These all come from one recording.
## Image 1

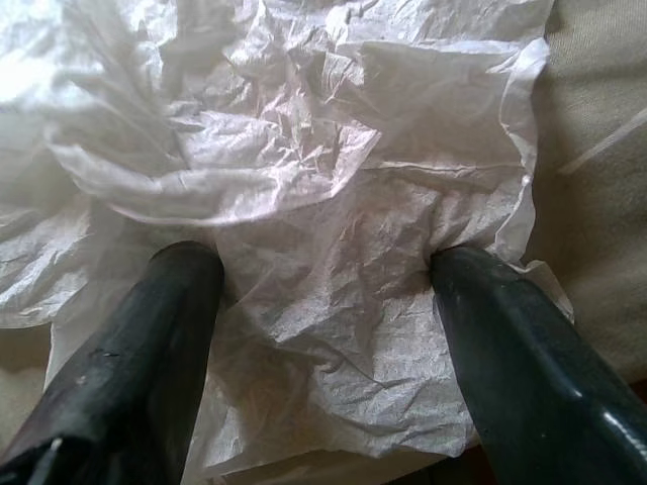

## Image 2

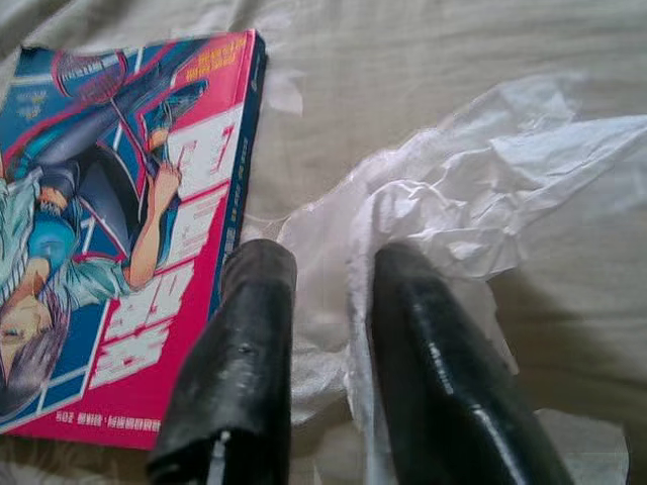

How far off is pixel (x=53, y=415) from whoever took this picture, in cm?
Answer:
16.5 cm
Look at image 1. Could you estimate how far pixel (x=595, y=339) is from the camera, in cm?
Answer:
10.0 cm
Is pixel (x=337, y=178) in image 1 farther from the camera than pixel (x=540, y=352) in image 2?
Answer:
nope
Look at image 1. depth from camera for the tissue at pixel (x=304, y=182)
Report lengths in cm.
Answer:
8.8 cm
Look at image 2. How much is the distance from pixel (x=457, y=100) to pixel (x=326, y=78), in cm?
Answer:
6.9 cm
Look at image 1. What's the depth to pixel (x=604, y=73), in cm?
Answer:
8.9 cm
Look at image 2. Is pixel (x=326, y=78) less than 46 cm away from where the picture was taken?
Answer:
yep
